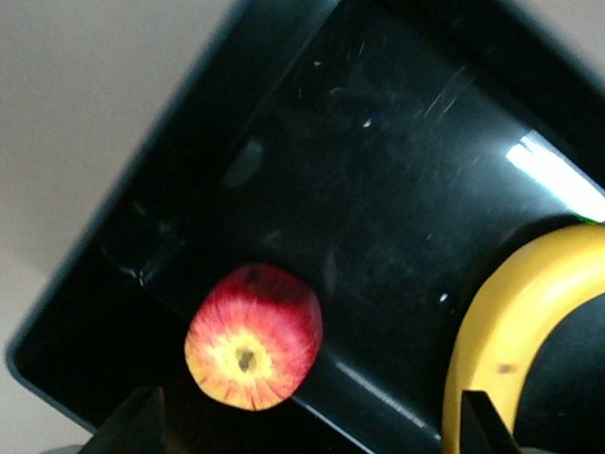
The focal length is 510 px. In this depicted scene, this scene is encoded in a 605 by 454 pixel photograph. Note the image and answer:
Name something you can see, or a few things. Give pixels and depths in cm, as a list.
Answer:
- red apple [254,336]: 24.0 cm
- box [314,82]: 27.0 cm
- banana [534,328]: 24.2 cm

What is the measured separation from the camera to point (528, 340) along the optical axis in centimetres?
24.4

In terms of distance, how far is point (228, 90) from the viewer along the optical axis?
0.220m

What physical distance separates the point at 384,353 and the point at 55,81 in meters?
0.247

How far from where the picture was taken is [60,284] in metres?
0.210

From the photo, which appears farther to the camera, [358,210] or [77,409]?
[358,210]

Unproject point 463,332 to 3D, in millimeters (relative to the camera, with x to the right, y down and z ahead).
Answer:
(89, 58, 270)

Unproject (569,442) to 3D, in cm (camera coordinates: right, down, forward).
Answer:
(16.6, 13.5, 29.8)

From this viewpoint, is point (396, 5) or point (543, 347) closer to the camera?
point (396, 5)

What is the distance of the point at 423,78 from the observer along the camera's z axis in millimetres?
260

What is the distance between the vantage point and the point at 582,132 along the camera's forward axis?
0.716ft

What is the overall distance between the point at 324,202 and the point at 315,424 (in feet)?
0.464

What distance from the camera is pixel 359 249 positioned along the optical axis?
0.288 m

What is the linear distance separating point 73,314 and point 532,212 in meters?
0.242

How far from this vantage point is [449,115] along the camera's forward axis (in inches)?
10.34

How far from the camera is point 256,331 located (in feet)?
0.784

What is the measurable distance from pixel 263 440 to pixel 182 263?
11.2 centimetres

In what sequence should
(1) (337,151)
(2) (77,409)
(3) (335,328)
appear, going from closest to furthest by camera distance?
1. (2) (77,409)
2. (1) (337,151)
3. (3) (335,328)
